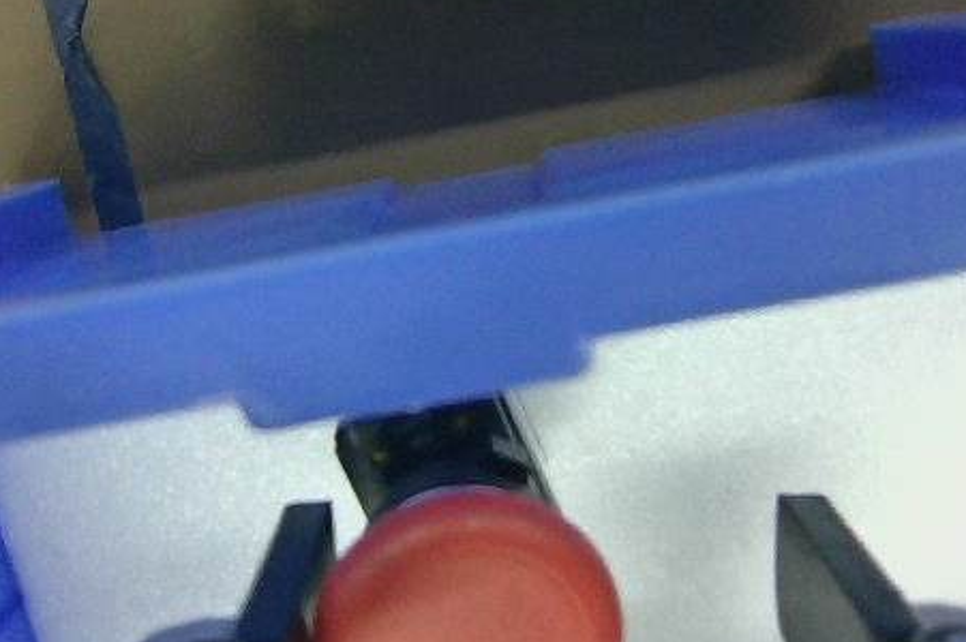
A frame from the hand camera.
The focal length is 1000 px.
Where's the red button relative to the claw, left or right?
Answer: Left
